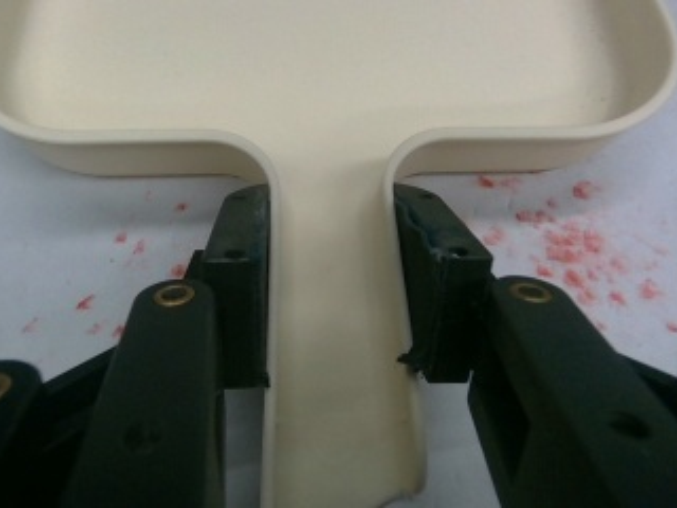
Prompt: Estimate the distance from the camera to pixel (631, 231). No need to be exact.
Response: 5 in.

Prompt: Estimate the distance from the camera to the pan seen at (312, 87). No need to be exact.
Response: 5 in.

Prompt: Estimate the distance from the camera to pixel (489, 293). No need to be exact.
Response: 3 in.

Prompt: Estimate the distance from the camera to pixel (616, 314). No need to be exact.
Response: 4 in.

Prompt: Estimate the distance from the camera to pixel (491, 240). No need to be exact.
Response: 4 in.

